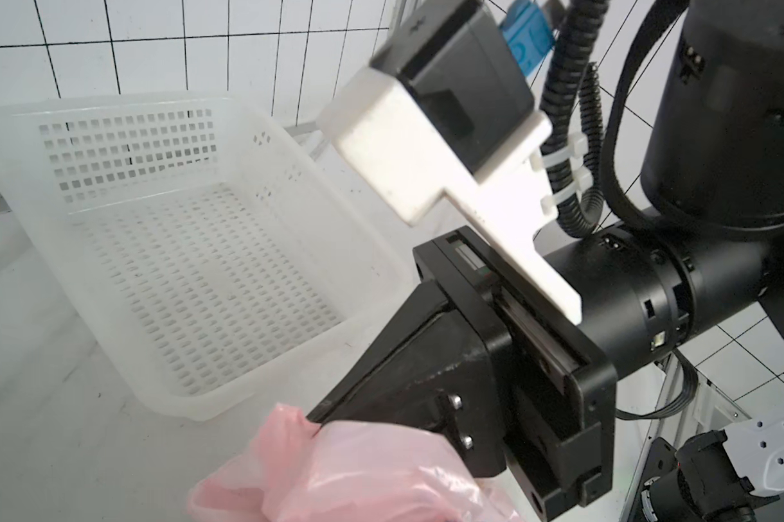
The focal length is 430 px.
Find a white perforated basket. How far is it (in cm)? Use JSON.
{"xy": [222, 269], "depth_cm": 49.2}
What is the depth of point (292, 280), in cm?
52.0
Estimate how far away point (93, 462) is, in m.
0.348
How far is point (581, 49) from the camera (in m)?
0.110
